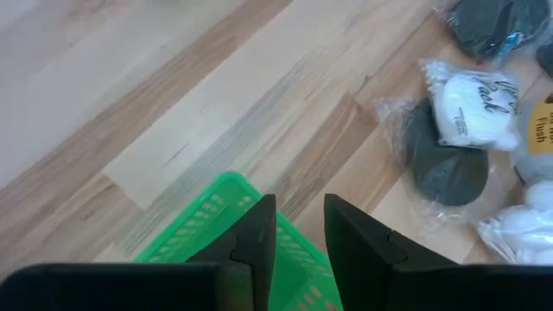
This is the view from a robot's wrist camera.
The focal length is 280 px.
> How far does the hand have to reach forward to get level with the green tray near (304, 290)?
Something like 2.6 in.
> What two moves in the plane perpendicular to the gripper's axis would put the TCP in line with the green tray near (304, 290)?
It's 0.4 in right and 4.3 in down.
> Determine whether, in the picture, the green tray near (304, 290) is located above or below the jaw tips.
The green tray near (304, 290) appears below the jaw tips in the picture.
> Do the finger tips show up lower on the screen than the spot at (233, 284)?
No.
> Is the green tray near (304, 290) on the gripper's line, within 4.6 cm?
no
